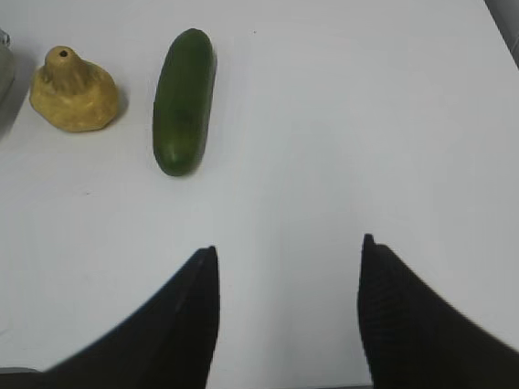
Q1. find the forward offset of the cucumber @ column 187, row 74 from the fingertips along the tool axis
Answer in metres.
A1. About 0.337 metres, forward only.

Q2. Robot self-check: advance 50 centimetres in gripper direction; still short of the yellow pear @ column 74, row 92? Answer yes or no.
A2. No

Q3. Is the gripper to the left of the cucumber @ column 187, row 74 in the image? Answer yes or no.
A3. No

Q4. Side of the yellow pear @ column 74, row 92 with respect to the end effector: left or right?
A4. For the yellow pear @ column 74, row 92, it's left.

